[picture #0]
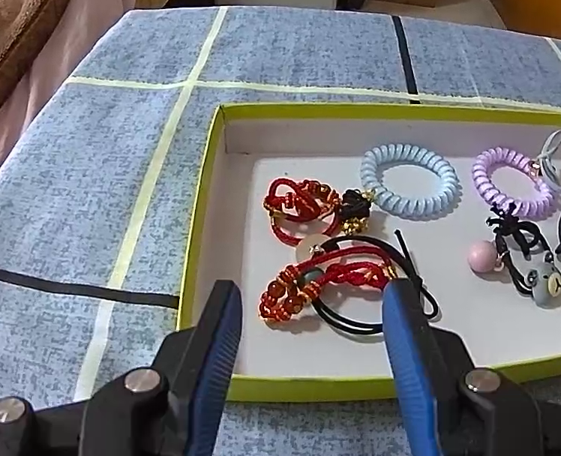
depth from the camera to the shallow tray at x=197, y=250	192 millimetres
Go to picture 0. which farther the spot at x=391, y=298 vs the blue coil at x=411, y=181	the blue coil at x=411, y=181
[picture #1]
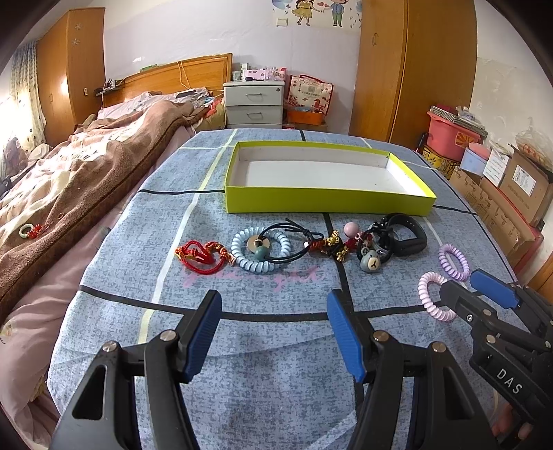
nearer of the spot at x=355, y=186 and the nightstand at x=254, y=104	the spot at x=355, y=186
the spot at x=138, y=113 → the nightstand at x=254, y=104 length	761 millimetres
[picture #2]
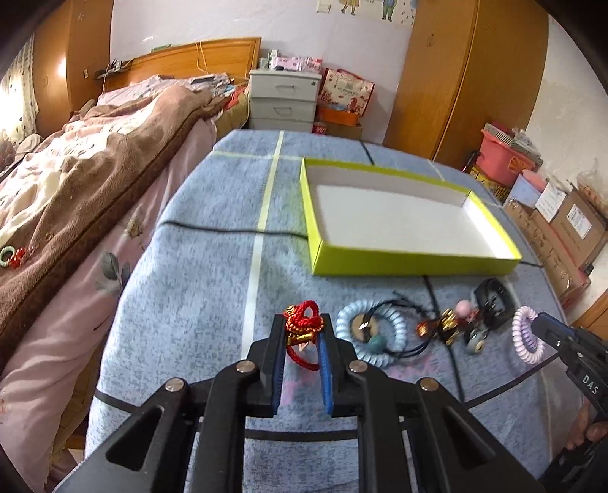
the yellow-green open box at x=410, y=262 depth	177 millimetres
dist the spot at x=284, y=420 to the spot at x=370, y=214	217 millimetres
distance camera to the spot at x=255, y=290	167 millimetres
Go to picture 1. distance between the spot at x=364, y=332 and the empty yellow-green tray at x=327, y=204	169 millimetres
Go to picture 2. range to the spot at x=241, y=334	145 millimetres
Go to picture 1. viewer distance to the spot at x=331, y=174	304 millimetres
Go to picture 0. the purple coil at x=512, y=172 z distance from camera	253 millimetres
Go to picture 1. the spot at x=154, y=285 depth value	160 millimetres
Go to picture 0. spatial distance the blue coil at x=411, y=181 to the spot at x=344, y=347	108 millimetres
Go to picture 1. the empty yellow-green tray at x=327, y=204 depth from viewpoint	227 millimetres
